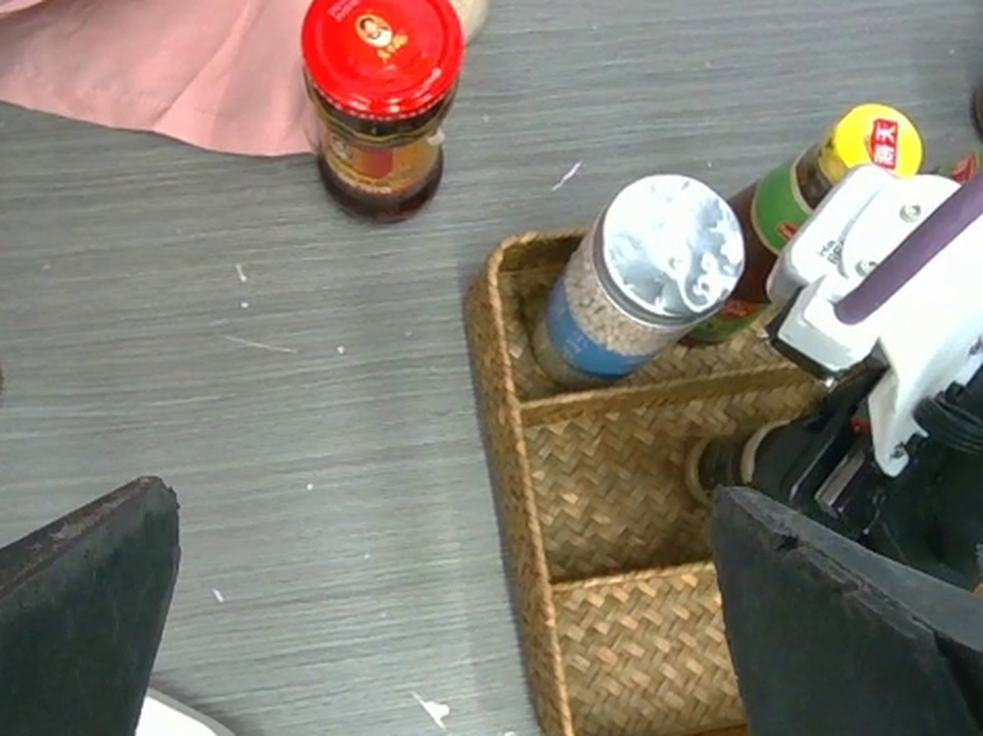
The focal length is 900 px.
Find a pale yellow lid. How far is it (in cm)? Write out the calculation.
Pixel: (875, 136)
Edges: (822, 145), (919, 137)
Size in the image = sqrt((919 - 822)^2 + (145 - 137)^2) = 97 px
True size ≈ 3.5 cm
Distance = focal length * true size / size in the image = 900 * 3.5 / 97 = 32.5 cm
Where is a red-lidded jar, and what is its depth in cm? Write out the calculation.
Pixel: (381, 19)
Edges: (310, 94), (454, 94)
Size in the image = 454 - 310 = 144 px
True size ≈ 5.8 cm
Distance = focal length * true size / size in the image = 900 * 5.8 / 144 = 36.2 cm
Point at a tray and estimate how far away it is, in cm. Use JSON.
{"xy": [589, 448], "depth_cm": 47.4}
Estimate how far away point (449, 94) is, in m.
0.373
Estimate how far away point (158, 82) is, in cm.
48.9
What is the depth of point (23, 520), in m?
0.445
